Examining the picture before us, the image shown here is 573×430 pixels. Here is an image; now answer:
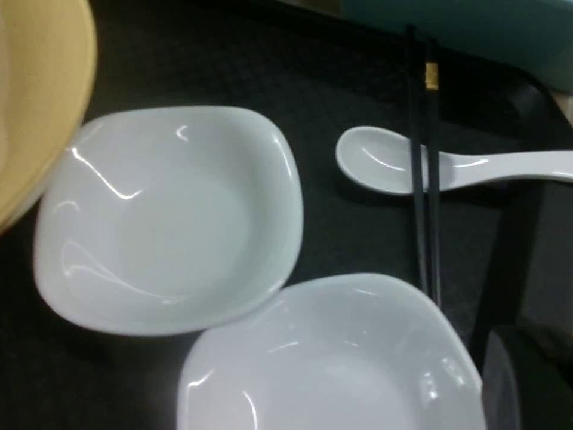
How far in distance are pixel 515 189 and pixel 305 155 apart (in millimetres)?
129

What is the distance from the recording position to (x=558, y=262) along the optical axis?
265 millimetres

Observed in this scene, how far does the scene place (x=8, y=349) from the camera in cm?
28.5

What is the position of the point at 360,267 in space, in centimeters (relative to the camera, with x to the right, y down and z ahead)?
(4.2, 3.0, 30.1)

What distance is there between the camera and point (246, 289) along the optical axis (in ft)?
0.87

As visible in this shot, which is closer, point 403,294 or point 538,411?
point 538,411

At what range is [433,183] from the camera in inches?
12.28

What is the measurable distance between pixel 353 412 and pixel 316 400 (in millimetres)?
19

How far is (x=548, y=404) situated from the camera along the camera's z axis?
0.271 feet

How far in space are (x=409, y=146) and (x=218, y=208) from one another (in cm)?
12.0

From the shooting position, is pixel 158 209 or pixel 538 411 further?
pixel 158 209

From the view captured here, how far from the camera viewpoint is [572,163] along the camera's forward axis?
0.28 m

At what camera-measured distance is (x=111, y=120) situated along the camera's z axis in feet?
1.02

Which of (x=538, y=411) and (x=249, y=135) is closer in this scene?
(x=538, y=411)

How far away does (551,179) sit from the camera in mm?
287

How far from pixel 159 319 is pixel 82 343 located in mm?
55

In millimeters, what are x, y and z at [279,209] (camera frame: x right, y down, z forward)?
(-4, -3, 293)
